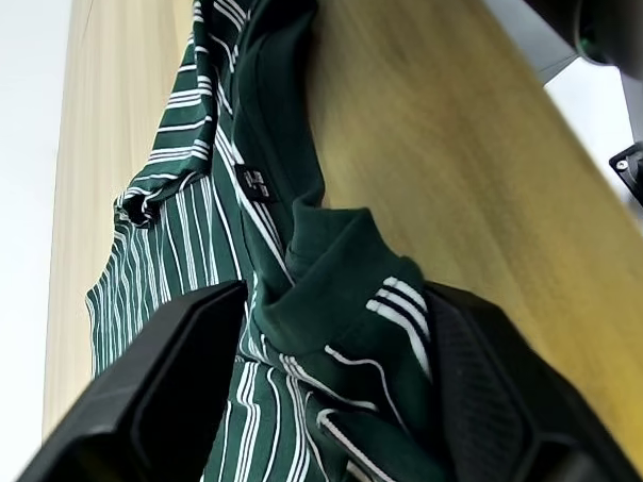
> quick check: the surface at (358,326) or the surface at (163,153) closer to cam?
surface at (358,326)
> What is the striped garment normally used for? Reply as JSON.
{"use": "wearing as clothing"}
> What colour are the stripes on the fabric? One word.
White
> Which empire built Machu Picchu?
The Inca Empire
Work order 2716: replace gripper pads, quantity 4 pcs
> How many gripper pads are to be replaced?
The work order calls for 4 pcs.
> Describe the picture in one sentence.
A black gripper is at a crumpled dark green garment with white stripes lying on a wooden surface.
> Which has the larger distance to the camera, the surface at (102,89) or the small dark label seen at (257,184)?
surface at (102,89)
